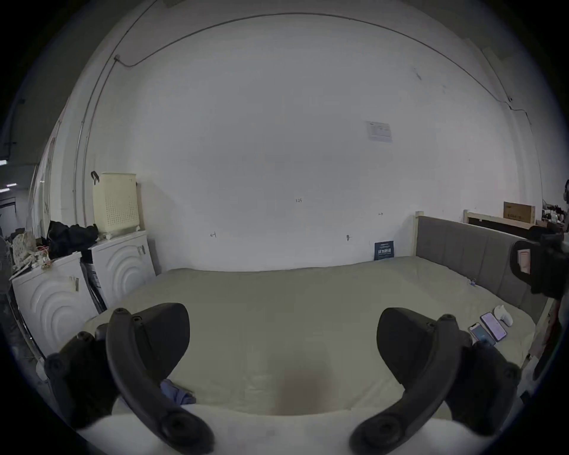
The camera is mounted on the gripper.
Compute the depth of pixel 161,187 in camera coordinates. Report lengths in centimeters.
114.4 cm
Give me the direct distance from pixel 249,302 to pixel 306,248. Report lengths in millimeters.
574 mm
